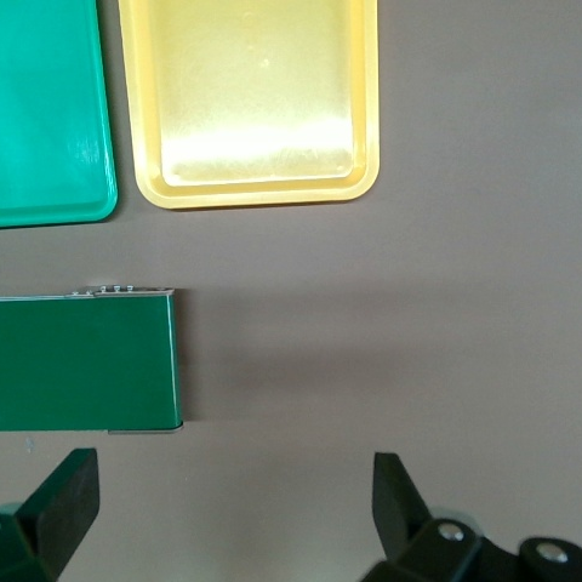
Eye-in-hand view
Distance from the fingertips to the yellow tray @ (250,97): 448 millimetres.
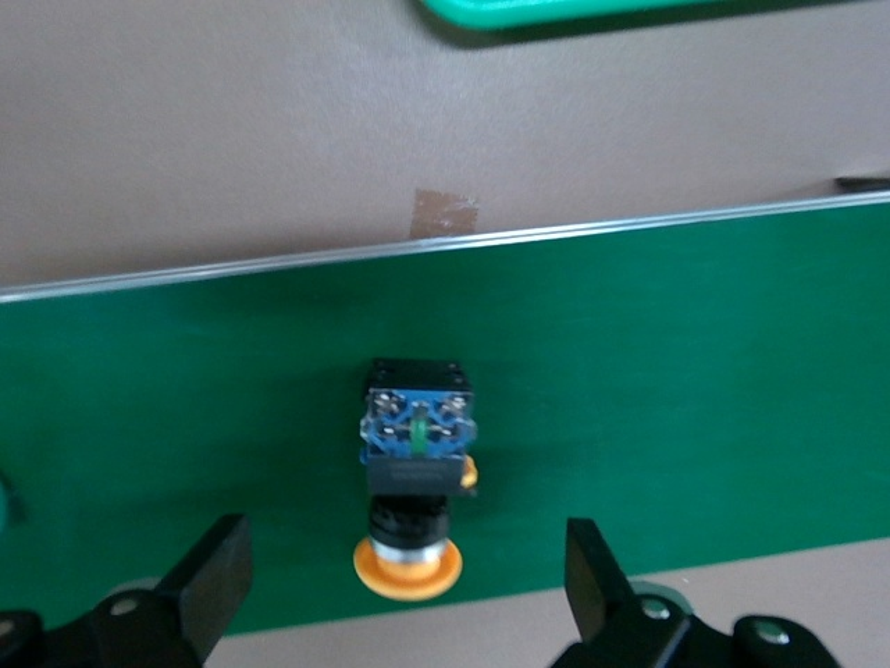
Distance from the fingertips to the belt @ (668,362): 112 millimetres.
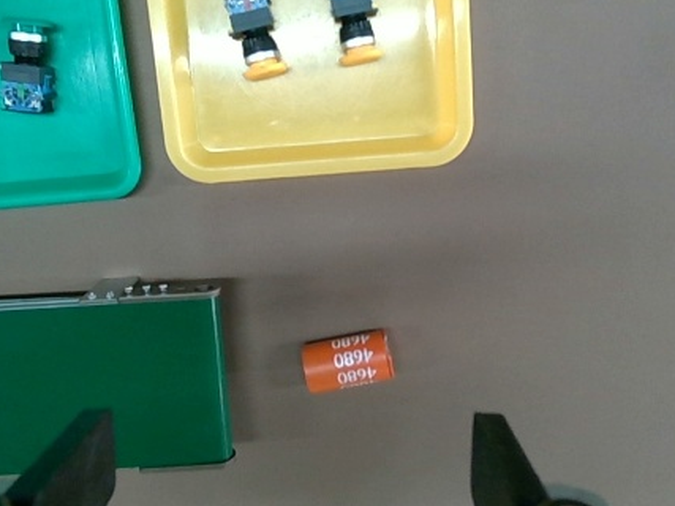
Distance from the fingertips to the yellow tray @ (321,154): 394 millimetres.
